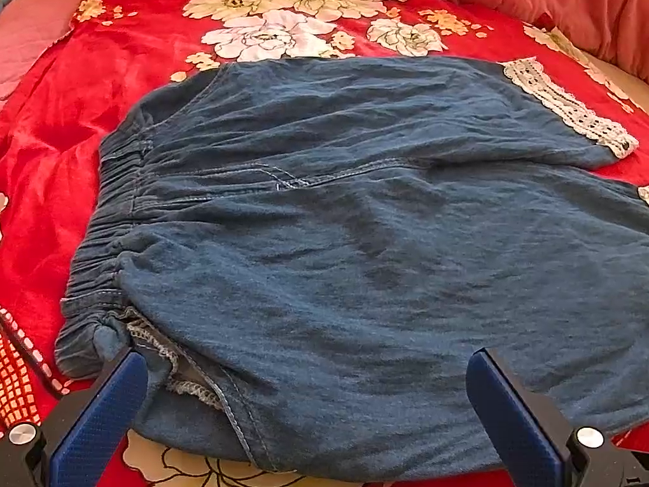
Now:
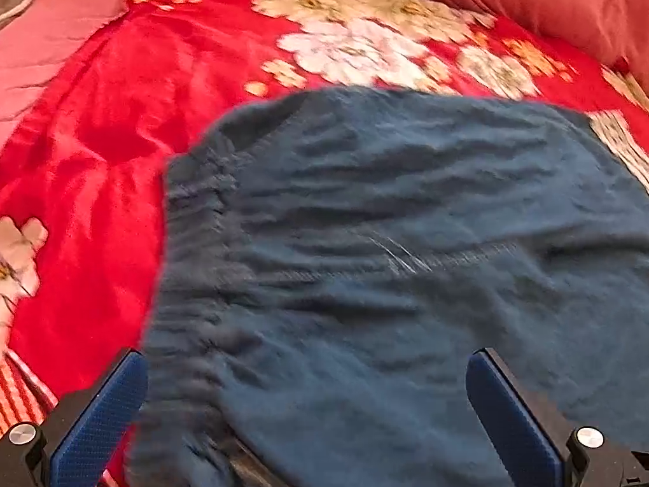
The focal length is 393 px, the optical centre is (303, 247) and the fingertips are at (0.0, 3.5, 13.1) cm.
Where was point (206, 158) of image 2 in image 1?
[131, 131]
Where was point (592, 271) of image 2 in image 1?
[484, 180]
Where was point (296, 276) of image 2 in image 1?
[192, 198]
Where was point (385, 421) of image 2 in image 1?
[258, 294]
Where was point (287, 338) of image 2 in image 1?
[180, 239]
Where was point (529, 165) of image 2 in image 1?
[420, 103]
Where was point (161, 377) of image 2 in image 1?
[84, 277]
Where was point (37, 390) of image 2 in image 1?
out of view
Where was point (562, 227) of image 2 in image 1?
[443, 143]
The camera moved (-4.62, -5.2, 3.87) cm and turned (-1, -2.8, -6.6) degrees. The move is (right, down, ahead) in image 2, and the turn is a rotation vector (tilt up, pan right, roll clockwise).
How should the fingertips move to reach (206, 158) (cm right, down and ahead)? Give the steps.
Match in image 1: (131, 131)
Lens distortion: too large to triangulate
Depth ≈ 23.6 cm
Right of the camera ≈ -6.1 cm
Down from the camera ≈ -5.5 cm
From the fingertips = (right, down, depth) - fingertips = (-6.1, -5.5, 23.6) - (0.0, 3.5, 13.1) = (-6.1, -9.0, 10.5) cm
Is that point where the fingertips would close? no
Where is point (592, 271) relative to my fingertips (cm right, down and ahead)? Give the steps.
Match in image 1: (484, 180)
Lens distortion: too large to triangulate
Depth ≈ 20.5 cm
Right of the camera ≈ 18.8 cm
Down from the camera ≈ 1.6 cm
From the fingertips = (right, down, depth) - fingertips = (18.8, 1.6, 20.5) - (0.0, 3.5, 13.1) = (18.8, -1.9, 7.4) cm
Is that point where the fingertips would close? no
